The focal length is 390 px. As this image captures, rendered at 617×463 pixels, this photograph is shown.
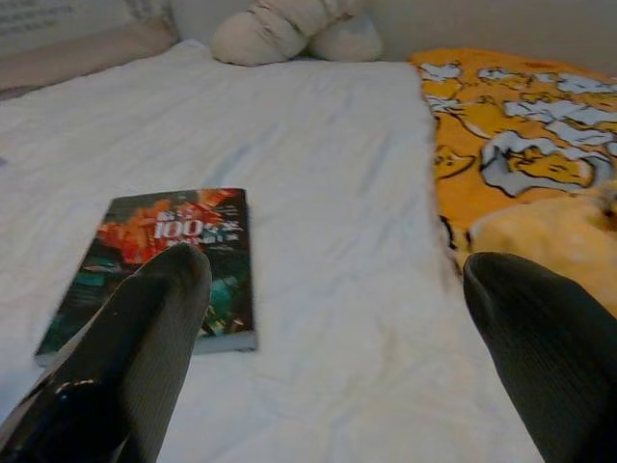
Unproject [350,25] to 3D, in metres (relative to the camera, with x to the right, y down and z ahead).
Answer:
(0.119, -0.550, 1.055)

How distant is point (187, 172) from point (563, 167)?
0.48 meters

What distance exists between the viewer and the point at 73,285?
31.2 cm

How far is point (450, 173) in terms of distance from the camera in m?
0.48

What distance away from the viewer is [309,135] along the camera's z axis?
61.3 cm

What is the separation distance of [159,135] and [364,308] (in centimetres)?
44.9

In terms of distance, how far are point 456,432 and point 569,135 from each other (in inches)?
22.06

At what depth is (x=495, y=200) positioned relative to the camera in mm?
422

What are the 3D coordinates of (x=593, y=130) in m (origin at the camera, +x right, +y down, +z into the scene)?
(0.461, -0.158, 0.626)

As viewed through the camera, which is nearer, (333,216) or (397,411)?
(397,411)

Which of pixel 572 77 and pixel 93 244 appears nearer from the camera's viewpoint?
pixel 93 244

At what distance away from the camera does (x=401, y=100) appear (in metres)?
0.77

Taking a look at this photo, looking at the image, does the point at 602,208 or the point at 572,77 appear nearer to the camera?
the point at 602,208

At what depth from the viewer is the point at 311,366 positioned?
0.860 ft

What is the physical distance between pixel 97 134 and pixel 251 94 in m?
0.31

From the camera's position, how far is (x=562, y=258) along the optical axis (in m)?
0.27

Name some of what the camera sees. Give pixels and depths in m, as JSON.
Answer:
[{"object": "book", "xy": [145, 227], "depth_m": 0.378}]

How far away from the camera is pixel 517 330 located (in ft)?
0.26
